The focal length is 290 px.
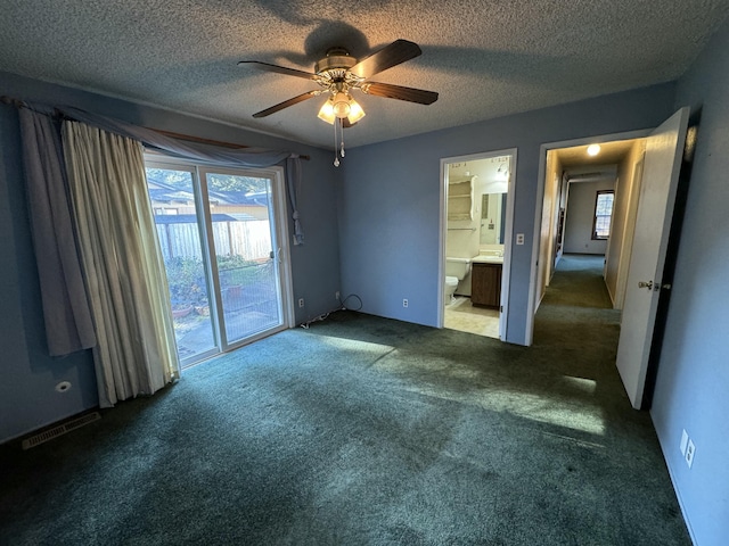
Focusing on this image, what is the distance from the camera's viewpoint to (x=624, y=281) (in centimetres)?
423

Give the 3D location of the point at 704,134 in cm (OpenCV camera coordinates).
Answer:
(193, -79, 168)

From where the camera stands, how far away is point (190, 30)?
1.51 meters

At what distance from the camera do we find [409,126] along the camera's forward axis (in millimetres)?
3221

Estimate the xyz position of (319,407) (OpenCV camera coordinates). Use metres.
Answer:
(-0.35, 1.04, 2.26)

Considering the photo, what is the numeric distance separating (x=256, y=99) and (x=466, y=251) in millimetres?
3688

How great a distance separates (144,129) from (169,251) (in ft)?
3.37

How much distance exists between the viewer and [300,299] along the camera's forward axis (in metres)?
4.00

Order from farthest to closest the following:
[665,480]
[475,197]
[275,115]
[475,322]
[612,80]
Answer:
[475,197], [475,322], [275,115], [612,80], [665,480]

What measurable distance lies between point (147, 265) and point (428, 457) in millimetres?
2542

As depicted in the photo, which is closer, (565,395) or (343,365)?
(565,395)

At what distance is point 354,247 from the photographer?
4.38 meters

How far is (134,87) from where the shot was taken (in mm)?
2125

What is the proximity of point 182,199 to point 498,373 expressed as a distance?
11.1 ft

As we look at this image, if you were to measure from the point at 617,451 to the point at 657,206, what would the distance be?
5.36 ft

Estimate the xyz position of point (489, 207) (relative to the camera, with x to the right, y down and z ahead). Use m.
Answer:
(2.07, -1.09, 4.90)

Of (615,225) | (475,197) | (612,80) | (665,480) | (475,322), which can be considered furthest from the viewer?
(615,225)

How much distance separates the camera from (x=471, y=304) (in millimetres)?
4770

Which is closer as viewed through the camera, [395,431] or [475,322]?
[395,431]

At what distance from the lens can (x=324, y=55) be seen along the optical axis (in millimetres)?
1791

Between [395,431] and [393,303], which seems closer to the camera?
[395,431]

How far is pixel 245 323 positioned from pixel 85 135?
2178 mm

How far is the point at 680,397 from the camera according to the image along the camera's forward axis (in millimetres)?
1620
